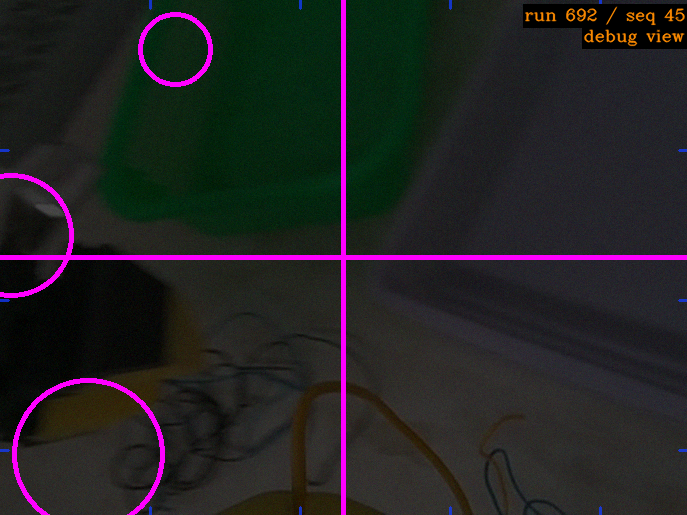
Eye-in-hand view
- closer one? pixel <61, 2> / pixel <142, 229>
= pixel <142, 229>
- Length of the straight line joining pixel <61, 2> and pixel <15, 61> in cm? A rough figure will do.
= 9
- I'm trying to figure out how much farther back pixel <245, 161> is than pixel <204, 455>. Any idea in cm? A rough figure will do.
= 12
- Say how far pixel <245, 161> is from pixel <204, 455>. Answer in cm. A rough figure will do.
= 26
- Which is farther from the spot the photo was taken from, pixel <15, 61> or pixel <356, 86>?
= pixel <15, 61>
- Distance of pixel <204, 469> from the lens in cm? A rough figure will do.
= 49
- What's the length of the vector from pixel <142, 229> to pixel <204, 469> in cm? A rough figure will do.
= 25
